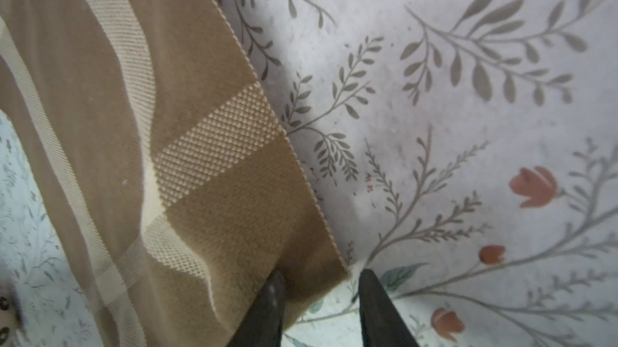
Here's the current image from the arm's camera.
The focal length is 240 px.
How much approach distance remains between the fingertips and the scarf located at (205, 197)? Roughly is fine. 2 cm
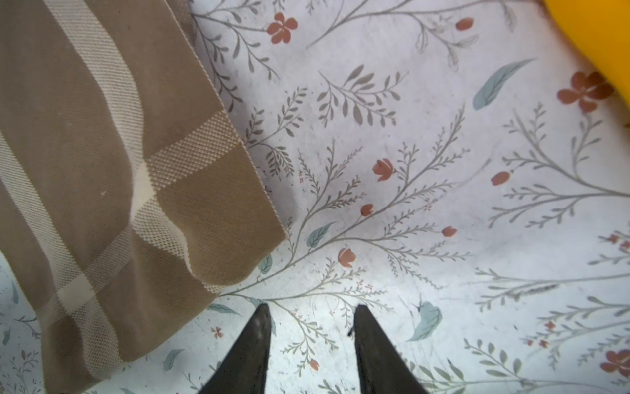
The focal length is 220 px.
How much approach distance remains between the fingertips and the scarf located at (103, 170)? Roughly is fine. 8 cm
